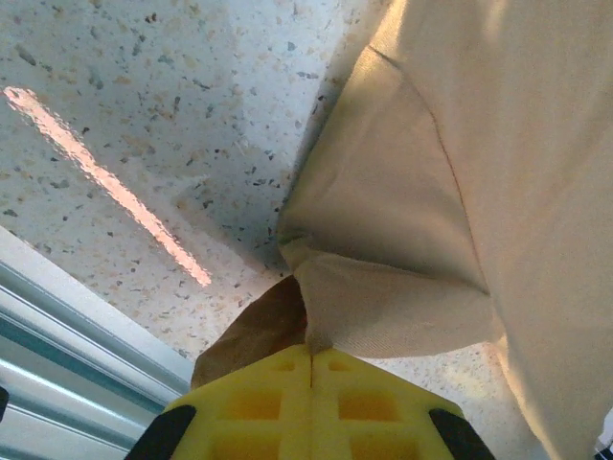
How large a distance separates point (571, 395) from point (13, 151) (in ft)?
1.434

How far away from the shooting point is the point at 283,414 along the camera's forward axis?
62mm

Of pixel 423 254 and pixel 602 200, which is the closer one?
pixel 423 254

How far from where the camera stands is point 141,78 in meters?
0.101

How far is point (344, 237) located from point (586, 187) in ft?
0.467

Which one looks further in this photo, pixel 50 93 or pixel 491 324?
pixel 491 324

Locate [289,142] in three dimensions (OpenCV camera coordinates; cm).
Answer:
(-0.6, -3.0, 12.7)

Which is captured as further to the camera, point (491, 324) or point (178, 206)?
point (491, 324)

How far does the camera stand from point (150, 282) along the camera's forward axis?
139 mm

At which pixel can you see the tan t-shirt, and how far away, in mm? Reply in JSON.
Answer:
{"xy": [421, 211], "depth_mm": 162}

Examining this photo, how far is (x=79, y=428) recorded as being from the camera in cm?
17.2

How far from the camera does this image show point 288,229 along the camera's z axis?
145 millimetres

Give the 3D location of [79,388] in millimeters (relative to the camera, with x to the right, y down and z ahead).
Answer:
(-100, 70, 163)

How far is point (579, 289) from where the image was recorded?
25.5cm

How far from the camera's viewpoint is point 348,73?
12.1 cm

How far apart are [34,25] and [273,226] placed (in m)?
0.090

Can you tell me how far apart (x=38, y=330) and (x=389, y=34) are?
177 mm

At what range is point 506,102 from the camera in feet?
0.482
